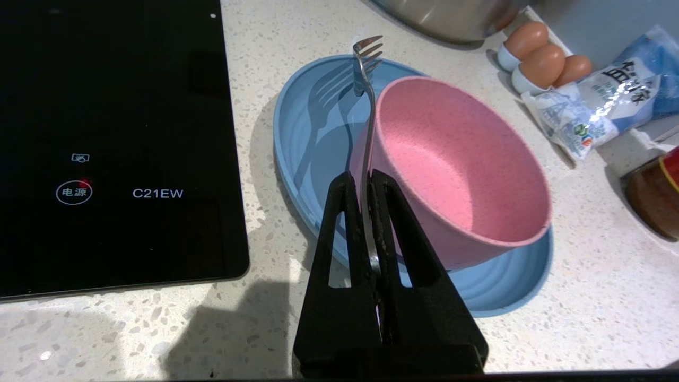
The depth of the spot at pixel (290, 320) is 0.162 m.
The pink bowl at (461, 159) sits 0.247 m from the camera.
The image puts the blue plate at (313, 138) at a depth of 0.234 m.
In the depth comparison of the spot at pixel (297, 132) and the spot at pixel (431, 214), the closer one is the spot at pixel (431, 214).
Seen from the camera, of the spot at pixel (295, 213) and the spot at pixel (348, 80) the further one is the spot at pixel (348, 80).
